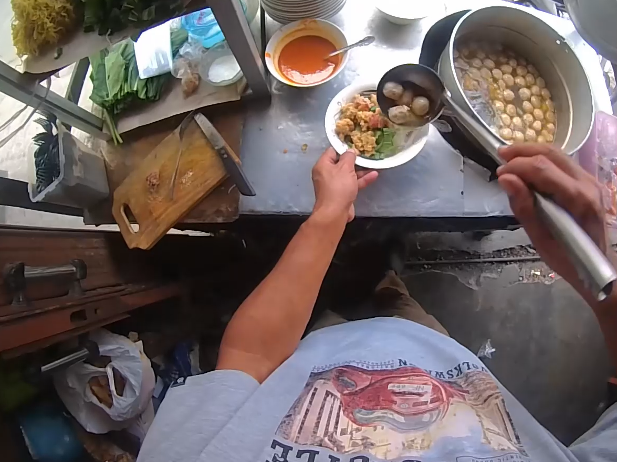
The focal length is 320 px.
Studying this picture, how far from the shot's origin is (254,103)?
1.949ft

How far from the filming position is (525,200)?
0.208 m

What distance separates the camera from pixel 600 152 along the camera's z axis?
427 mm

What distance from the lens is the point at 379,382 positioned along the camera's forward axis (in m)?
0.345

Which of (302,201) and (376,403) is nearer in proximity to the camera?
(376,403)

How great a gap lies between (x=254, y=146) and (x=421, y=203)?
0.326 meters

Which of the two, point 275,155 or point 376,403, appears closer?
point 376,403

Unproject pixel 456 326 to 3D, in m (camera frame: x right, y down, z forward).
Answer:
(0.711, 0.480, 1.418)

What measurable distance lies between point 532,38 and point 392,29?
351 millimetres

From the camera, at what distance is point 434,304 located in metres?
1.428

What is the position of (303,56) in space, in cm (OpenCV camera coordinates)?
(-2.0, -32.5, 54.5)

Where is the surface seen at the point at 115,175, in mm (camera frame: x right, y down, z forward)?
(-432, -115, 614)

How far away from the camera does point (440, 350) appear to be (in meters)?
0.421

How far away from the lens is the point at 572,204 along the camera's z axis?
0.176 meters

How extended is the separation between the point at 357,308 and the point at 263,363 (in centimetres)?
86.3

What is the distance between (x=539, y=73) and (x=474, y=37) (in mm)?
199

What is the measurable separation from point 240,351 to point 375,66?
1.834 ft

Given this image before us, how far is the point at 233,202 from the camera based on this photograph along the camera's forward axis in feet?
1.901

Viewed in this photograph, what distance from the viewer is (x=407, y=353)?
42.6 centimetres

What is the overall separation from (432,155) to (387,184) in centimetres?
9.9
